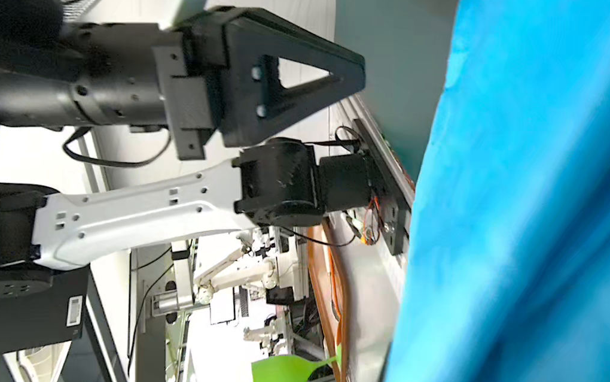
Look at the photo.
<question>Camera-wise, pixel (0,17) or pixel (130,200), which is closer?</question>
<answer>pixel (0,17)</answer>
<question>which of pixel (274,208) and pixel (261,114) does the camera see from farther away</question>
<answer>pixel (274,208)</answer>
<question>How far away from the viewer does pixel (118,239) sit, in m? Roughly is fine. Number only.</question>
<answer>0.44</answer>
